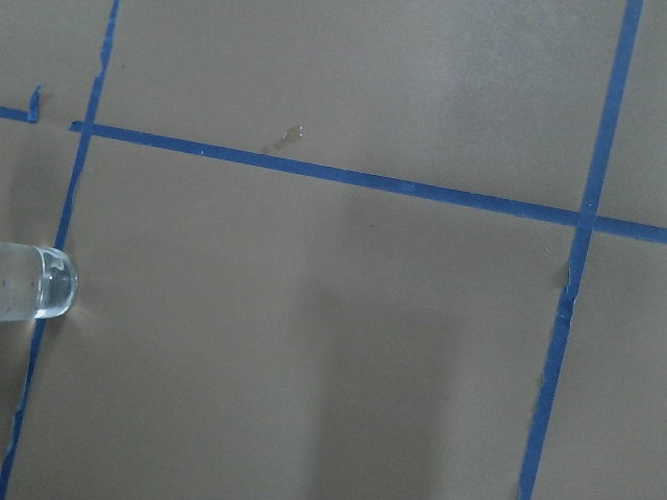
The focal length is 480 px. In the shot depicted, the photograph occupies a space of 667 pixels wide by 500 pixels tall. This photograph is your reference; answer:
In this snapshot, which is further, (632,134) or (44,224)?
(44,224)

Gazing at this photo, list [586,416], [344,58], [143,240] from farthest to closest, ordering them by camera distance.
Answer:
[143,240]
[344,58]
[586,416]

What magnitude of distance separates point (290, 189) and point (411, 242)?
3.96 inches

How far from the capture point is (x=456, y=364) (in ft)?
1.092

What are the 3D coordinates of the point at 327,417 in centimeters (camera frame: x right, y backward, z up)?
(-0.5, -35.1, -12.3)

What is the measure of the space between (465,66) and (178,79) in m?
0.228

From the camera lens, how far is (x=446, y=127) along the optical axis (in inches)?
13.54

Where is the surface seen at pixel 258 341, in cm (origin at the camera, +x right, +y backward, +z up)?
(-5.8, -36.7, -7.1)

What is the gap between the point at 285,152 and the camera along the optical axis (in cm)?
37.1

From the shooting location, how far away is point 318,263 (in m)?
0.360

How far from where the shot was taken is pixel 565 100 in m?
0.327

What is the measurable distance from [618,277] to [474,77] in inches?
6.56

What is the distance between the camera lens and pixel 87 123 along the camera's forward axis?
1.360ft

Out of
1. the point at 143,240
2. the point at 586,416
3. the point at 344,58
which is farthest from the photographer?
the point at 143,240

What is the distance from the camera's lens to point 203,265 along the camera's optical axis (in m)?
0.381

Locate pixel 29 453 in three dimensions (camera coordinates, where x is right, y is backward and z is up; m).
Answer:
(-0.259, -0.407, -0.175)

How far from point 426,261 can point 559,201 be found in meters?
0.097

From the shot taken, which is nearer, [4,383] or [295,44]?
[295,44]

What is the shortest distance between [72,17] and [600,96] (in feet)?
1.429

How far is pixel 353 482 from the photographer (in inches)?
13.54

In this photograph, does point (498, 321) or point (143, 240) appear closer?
point (498, 321)

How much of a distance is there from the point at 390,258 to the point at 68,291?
0.267m

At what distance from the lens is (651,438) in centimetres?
30.3
